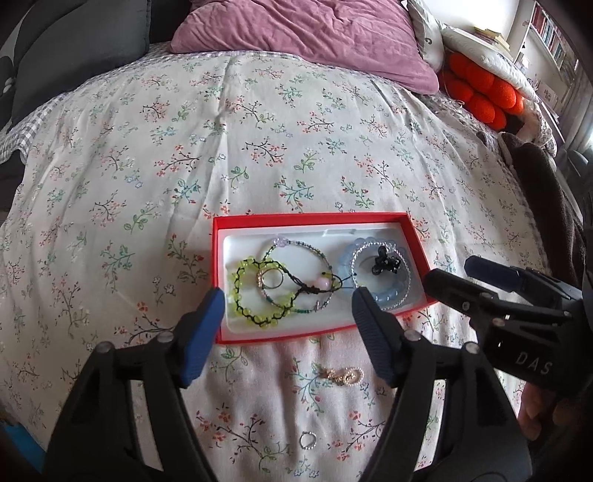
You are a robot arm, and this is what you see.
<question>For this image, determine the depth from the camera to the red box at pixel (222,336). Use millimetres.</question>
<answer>Around 131 millimeters</answer>
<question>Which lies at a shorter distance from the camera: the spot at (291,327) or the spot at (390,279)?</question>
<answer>The spot at (291,327)</answer>
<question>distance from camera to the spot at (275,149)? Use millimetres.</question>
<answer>Around 285 millimeters</answer>
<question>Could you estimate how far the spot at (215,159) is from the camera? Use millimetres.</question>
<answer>Around 259 millimeters</answer>
